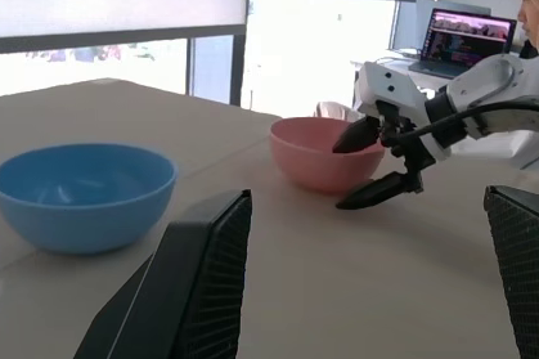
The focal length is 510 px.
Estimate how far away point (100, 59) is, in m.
1.153
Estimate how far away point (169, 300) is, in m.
0.066
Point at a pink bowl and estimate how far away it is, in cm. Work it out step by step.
Position in the image: (306, 161)
Endpoints: (272, 146), (379, 164)
Span in the image = √((379 − 272)² + (164 − 146)²) = 109 px
Actual span ≈ 11.3 cm
Distance = focal length × actual span ÷ span in the image = 510 × 11.3 ÷ 109 = 52.9 cm
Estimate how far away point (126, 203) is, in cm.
37.5
